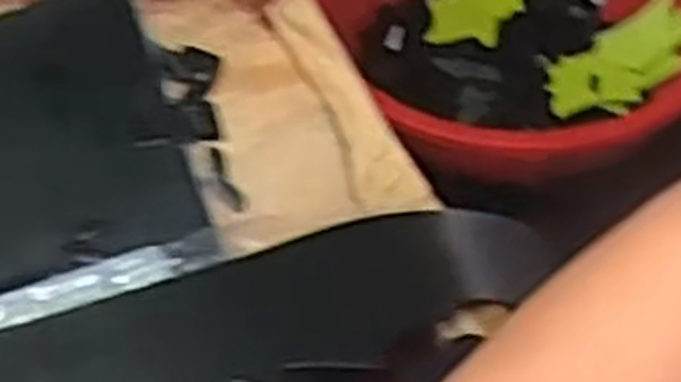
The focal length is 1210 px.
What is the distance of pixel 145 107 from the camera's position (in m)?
0.68

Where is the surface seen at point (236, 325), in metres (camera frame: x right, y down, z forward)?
(-0.045, 0.059, 0.530)

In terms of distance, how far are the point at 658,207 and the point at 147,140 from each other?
12.47 inches

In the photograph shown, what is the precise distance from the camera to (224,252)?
21.95 inches

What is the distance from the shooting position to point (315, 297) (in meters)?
0.55

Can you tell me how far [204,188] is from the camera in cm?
64.1

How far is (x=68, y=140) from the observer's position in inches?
26.02

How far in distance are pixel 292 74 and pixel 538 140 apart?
40.5 cm

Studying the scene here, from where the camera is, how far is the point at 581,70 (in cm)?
122.6

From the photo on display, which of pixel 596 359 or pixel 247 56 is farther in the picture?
pixel 247 56

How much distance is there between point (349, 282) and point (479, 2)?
81.4 centimetres

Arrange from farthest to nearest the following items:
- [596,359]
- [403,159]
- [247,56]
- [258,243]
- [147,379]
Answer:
[247,56] > [403,159] > [258,243] > [147,379] > [596,359]

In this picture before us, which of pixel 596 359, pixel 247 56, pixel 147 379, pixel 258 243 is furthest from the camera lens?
pixel 247 56

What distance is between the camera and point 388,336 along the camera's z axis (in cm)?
53.6

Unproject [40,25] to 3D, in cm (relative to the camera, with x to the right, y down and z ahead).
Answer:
(-18.2, -10.0, 72.2)

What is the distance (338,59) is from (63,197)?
6.97 inches

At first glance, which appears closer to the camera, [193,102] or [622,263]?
[622,263]

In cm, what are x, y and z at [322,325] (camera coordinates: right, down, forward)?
(-0.8, 5.9, 53.5)

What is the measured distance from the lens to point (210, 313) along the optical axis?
1.749 feet

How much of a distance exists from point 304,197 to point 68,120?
14.4 cm

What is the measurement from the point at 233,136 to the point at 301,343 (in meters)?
0.19

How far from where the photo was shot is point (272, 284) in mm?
551

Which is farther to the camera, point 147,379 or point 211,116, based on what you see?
point 211,116
